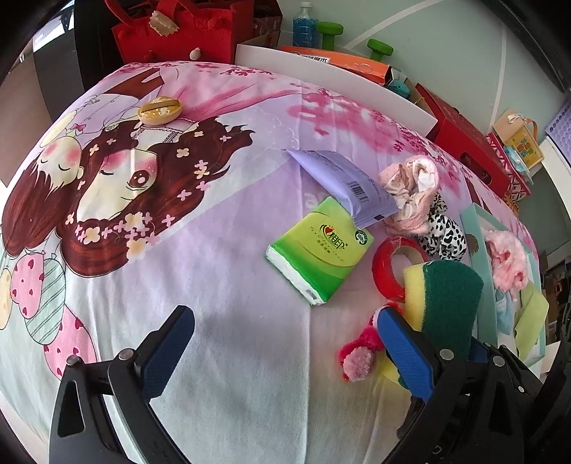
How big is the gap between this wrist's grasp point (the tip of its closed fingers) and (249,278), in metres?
0.026

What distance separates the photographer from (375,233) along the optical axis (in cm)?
17.5

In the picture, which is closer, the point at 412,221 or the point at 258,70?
the point at 412,221

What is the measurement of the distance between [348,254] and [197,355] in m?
0.111

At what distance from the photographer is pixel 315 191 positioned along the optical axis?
17.8 cm

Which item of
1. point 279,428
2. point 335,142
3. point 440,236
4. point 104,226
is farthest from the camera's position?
point 335,142

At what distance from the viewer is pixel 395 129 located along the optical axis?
28.0 centimetres

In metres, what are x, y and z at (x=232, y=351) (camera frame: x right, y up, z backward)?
(-0.030, -0.061, -0.115)

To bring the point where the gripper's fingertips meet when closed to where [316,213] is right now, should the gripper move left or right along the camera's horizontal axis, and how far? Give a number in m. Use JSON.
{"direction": "right", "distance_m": 0.021}

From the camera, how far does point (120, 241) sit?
4.87 inches

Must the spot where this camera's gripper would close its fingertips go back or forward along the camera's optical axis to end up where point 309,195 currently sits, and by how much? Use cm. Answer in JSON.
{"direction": "forward", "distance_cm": 4.4}

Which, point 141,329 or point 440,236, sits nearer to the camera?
point 141,329

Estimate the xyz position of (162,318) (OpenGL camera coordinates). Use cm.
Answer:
(-7.3, -4.4, -11.3)

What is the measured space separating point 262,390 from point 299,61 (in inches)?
17.25

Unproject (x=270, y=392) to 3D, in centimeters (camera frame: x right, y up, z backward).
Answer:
(-0.8, -8.6, -10.9)

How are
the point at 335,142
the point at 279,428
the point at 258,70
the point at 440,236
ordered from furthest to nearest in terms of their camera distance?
the point at 258,70 > the point at 335,142 > the point at 440,236 > the point at 279,428

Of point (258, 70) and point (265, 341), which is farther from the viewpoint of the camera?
point (258, 70)

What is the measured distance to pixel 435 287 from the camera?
0.116m

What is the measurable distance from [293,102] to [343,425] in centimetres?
33.2

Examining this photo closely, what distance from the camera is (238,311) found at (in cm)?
12.5

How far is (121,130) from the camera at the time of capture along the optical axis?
161 millimetres

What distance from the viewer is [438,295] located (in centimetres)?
11.5

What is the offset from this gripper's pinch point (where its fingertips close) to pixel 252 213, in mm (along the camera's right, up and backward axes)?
(-23, 58, -24)

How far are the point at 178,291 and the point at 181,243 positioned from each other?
3.2 centimetres

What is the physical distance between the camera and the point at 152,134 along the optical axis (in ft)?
0.556

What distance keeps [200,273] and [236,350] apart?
52 mm
